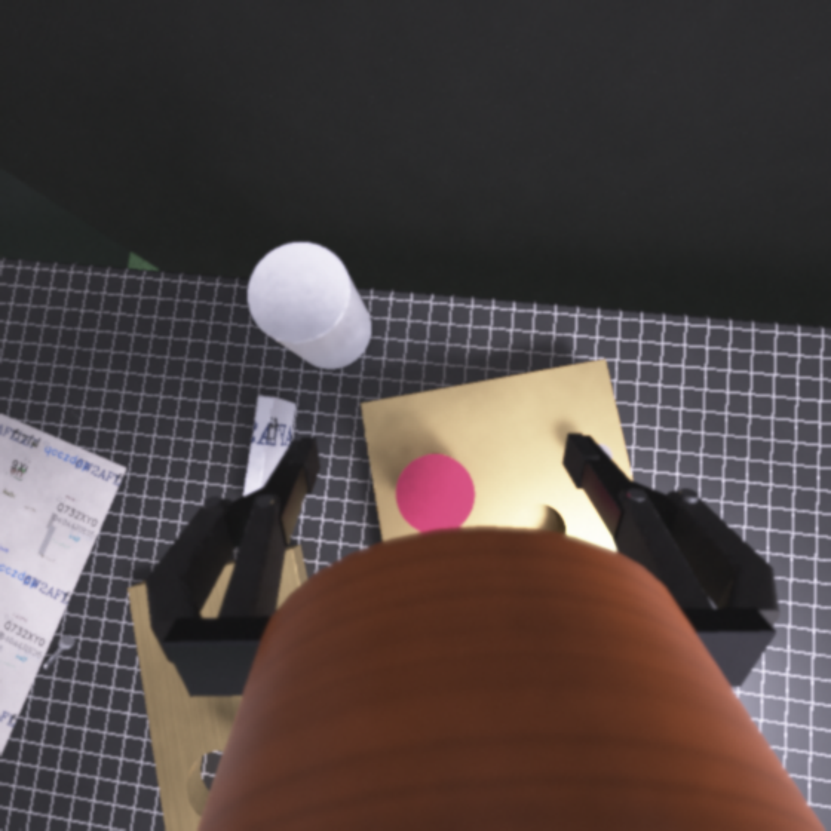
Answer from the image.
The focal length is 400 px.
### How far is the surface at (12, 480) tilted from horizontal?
~0 deg

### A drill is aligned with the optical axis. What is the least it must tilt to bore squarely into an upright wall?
~84 deg

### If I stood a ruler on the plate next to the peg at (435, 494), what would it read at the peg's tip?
~3.5 cm

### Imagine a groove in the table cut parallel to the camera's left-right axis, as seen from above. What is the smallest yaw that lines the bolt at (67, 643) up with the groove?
~50 deg

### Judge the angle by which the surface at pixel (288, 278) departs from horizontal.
~0 deg

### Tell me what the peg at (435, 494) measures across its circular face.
~3.6 cm

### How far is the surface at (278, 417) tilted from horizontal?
~89 deg

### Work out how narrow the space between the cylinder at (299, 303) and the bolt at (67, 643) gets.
~22.8 cm

